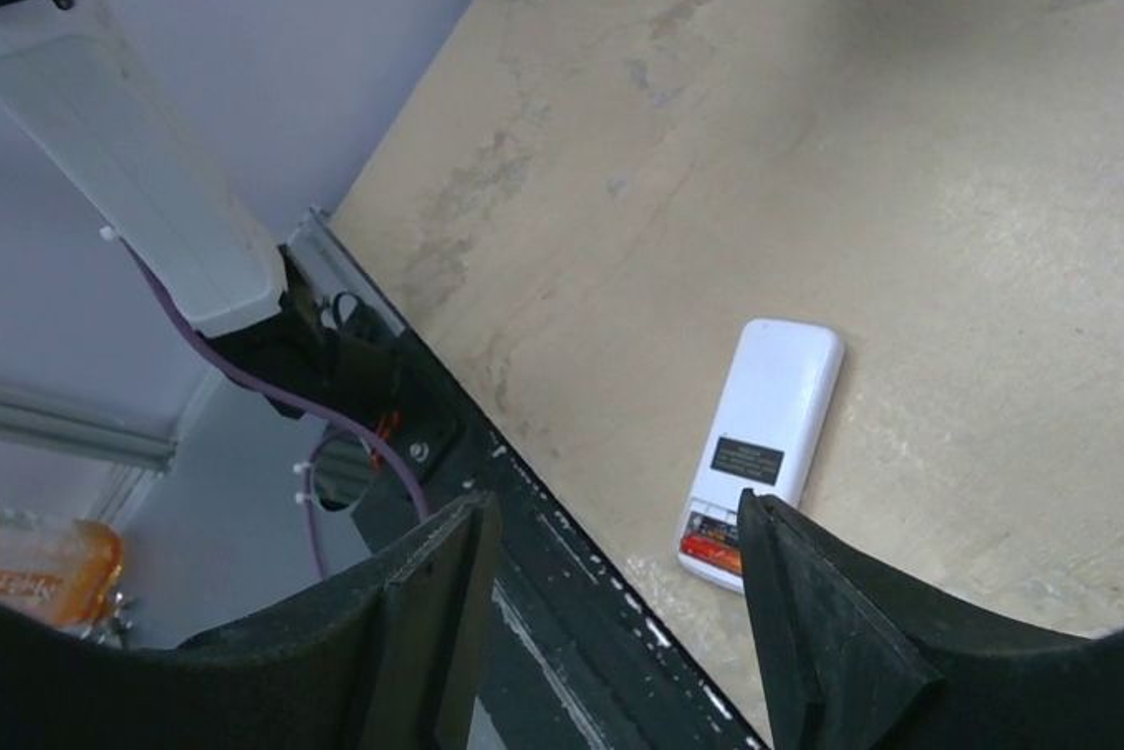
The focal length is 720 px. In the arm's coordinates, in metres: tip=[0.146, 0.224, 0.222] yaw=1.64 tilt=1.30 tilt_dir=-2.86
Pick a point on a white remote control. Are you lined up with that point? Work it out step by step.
White remote control: at (757, 456)
Going straight down, the gripper lands at: (913, 585)
Gap right in the image ≈ -0.059 m
Gap up in the image ≈ 0.063 m
Image right, in the arm's axes = (cos(yaw), sin(yaw)) = (cos(1.64), sin(1.64)) = (-0.069, 0.998)
Image up, in the arm's axes = (-sin(yaw), cos(yaw)) = (-0.998, -0.069)
Move = gap right × image right + gap up × image up = -0.059 × (-0.069, 0.998) + 0.063 × (-0.998, -0.069) = (-0.059, -0.063) m
Target = tip + move = (0.146, 0.224) + (-0.059, -0.063) = (0.087, 0.161) m
Distance to move = √((-0.059)² + (-0.063)²) = 0.086 m
Lined up (within 0.02 m)? 0.086 ≥ 0.02, so no
